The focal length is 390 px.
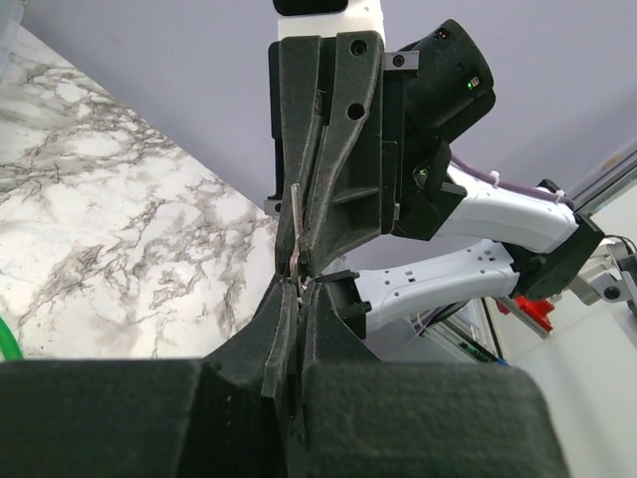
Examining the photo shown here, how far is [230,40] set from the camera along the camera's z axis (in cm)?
63.9

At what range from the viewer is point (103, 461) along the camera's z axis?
0.030 metres

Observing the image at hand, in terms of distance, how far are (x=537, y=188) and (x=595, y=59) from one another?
0.288m

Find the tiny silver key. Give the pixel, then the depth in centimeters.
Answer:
(296, 227), 14.9 centimeters

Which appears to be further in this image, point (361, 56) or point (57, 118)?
point (57, 118)

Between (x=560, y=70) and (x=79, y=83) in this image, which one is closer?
(x=560, y=70)

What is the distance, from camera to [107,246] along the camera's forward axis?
18.67 inches

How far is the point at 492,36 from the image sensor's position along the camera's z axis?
22.32 inches

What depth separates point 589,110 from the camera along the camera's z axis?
0.593 metres

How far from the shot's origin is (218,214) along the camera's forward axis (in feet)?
2.150

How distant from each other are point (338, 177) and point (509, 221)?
0.271 meters

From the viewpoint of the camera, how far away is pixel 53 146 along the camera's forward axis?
52.4 centimetres

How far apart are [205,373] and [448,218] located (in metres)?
0.349

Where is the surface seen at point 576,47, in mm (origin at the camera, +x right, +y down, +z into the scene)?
(369, -284, 558)

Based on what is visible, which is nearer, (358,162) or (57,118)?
(358,162)

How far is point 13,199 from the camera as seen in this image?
0.436 metres

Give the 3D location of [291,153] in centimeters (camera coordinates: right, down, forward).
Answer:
(-1.4, -4.0, 17.3)

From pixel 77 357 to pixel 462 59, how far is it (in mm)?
417
